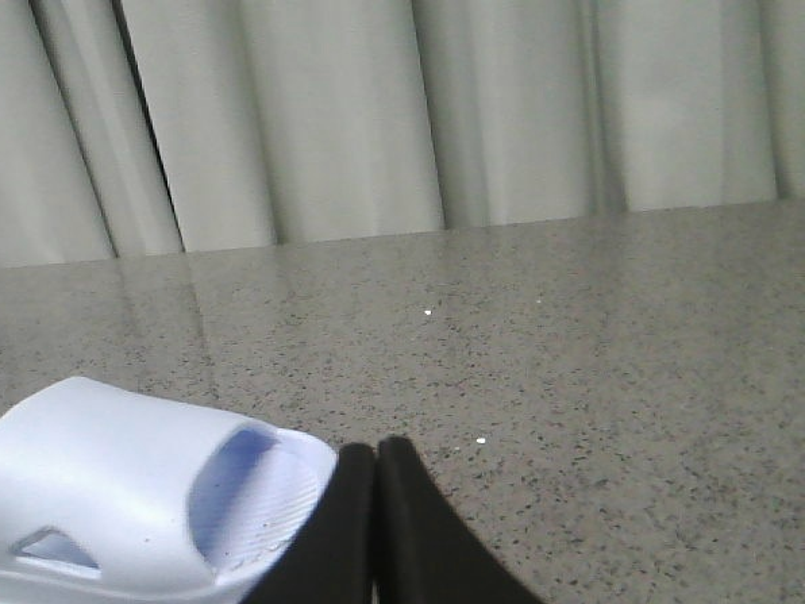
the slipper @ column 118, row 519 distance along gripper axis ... 8 cm
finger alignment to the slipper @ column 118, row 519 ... left by 8 cm, then down by 7 cm
